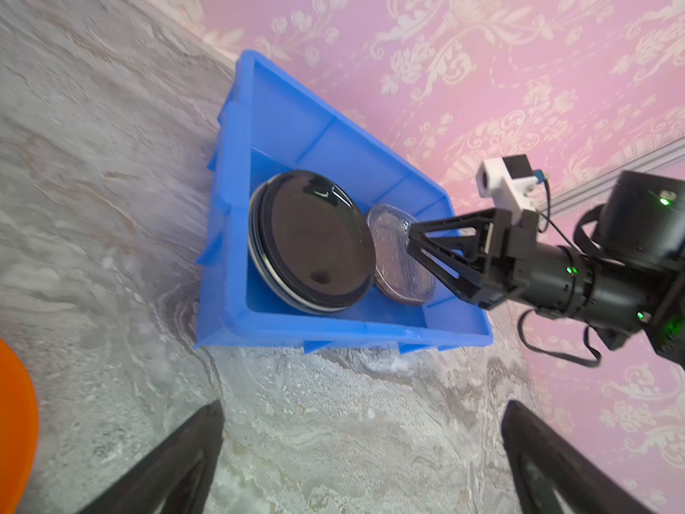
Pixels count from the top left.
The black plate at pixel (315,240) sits 312 mm from the camera.
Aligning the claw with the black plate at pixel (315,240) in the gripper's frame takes 50 mm left and 42 mm down.
